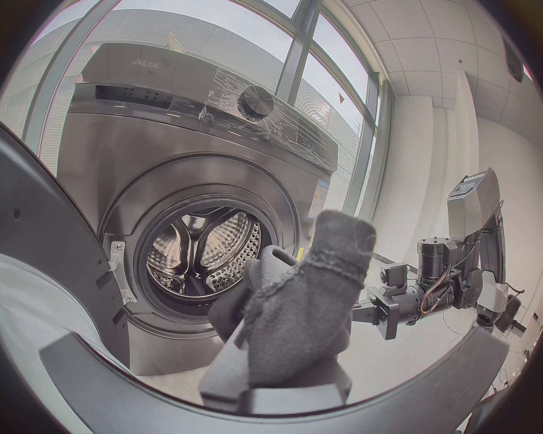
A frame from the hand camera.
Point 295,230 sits 0.397 m from the camera.
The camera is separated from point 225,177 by 0.244 m.
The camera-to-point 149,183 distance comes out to 0.174 m.
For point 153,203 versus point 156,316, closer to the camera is point 153,203.
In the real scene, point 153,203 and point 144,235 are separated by 0.055 m, point to point.
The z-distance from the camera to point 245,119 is 0.212 m.
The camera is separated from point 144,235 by 0.189 m.
